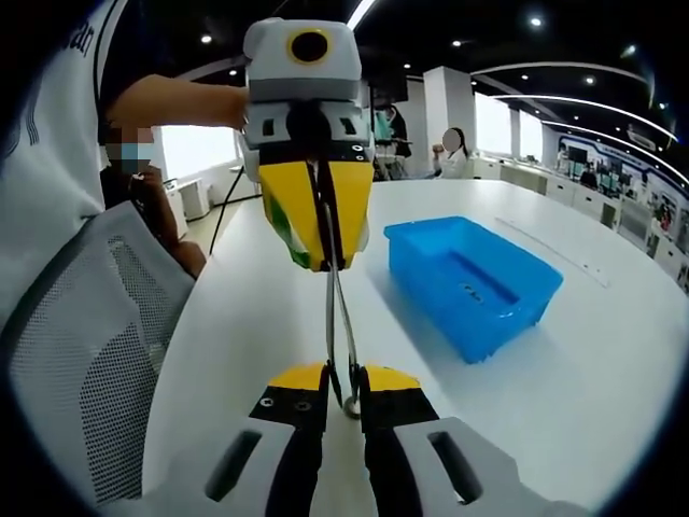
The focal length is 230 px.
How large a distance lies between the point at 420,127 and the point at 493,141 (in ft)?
6.17

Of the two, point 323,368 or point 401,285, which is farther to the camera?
point 401,285

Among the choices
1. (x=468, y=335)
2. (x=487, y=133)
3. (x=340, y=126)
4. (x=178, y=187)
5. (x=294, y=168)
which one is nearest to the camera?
(x=294, y=168)

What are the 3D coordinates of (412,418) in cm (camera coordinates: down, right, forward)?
(5.2, 2.2, 6.1)

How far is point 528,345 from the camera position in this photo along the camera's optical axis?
0.469 feet

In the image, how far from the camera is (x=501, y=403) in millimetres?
107

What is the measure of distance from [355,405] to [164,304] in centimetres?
26.2

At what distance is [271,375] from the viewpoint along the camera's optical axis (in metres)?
0.15

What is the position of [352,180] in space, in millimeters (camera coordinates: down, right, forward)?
(-36, 3, 95)

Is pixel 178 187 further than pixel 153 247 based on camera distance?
Yes

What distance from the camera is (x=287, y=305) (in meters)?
0.22

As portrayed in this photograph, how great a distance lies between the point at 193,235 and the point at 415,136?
431.6 centimetres

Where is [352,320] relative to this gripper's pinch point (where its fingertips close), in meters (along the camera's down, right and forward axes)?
(-0.011, 0.001, 0.075)

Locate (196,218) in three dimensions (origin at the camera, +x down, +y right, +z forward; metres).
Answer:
(-0.825, -2.706, 3.413)

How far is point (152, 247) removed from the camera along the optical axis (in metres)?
0.22

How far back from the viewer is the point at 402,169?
225.6 centimetres

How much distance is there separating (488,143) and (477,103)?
0.96 metres

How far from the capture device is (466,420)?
104 mm

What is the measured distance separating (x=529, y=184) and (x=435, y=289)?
353.4 cm

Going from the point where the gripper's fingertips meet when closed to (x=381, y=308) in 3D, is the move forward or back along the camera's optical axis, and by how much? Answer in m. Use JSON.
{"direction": "forward", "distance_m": 0.085}

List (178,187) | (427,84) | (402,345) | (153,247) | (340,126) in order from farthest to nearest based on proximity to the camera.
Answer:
(427,84) → (178,187) → (153,247) → (402,345) → (340,126)

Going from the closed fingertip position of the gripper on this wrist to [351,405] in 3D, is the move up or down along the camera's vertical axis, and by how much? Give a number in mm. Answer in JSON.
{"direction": "down", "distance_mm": 30}

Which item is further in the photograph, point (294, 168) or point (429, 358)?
point (429, 358)

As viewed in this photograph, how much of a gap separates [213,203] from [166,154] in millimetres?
1580

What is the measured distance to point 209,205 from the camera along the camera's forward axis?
382.8cm

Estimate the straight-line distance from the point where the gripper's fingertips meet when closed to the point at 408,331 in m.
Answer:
0.07

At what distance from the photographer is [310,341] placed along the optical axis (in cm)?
18.0
